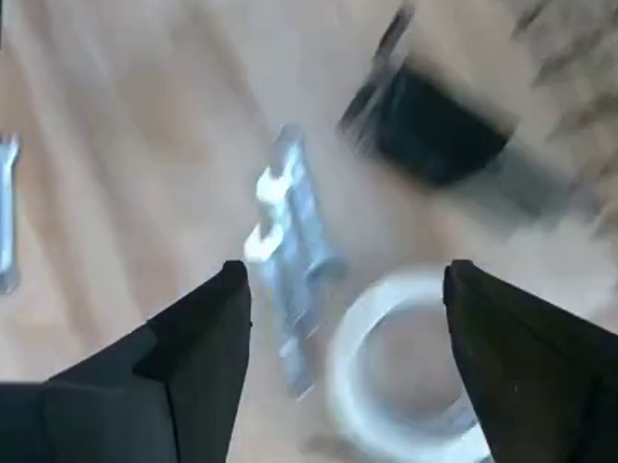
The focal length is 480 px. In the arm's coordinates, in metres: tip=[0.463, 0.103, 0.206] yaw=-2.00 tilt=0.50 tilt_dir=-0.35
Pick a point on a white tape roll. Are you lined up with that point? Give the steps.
White tape roll: at (391, 360)
Where the gripper would land: (334, 270)
Error right in the picture ≈ 0.037 m
Error up in the picture ≈ -0.059 m
Picture right, in the arm's axes = (cos(yaw), sin(yaw)) = (cos(-2.00), sin(-2.00)) = (-0.416, -0.909)
Picture up, in the arm's axes = (-sin(yaw), cos(yaw)) = (0.909, -0.416)
Move = error right × picture right + error up × picture up = 0.037 × (-0.416, -0.909) + (-0.059) × (0.909, -0.416) = (-0.069, -0.009) m
New position = tip + move = (0.463, 0.103) + (-0.069, -0.009) = (0.394, 0.094) m
Distance to move = √((-0.069)² + (-0.009)²) = 0.070 m
Lined up (within 0.02 m)? 0.070 ≥ 0.02, so no
